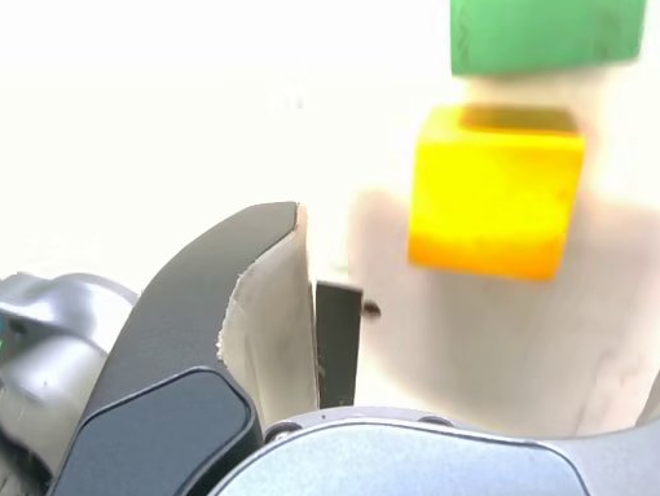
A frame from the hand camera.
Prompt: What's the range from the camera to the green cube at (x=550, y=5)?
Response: 4.4 in

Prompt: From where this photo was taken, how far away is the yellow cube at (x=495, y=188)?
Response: 5.2 in

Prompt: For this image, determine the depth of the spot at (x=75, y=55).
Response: 7.8 in

